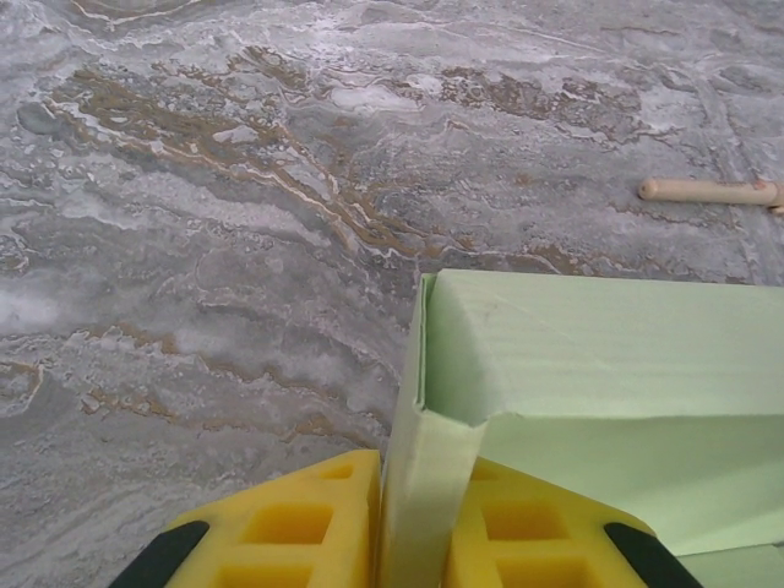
With columns numbered from the right edge, is the column shift that would bring the pale light-green thin-card paper box at 588,355 to the centre positive or negative?
A) negative B) positive
Answer: B
Where would the pale light-green thin-card paper box at 588,355 land, top or bottom, once the image is given a quarter-turn clockwise?
A) top B) bottom
Answer: B
